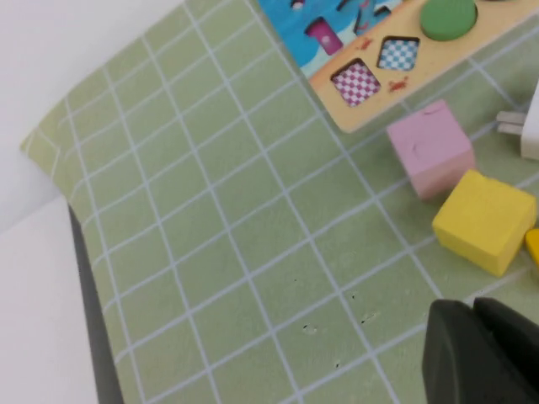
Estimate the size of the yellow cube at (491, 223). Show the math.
Actual span ≈ 4.4 cm
Edge pixels: (448, 197), (522, 241)
Span in pixels = √((522 - 448)² + (241 - 197)²) = 86 px
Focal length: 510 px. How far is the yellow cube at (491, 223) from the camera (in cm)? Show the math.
Depth = focal length × actual span / span in pixels = 510 × 4.4 / 86 = 26.1 cm
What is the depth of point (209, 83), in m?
0.44
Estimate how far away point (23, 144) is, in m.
0.54
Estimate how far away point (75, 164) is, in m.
0.47
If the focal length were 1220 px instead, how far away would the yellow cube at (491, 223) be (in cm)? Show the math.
Depth = focal length × actual span / span in pixels = 1220 × 4.4 / 86 = 62.4 cm
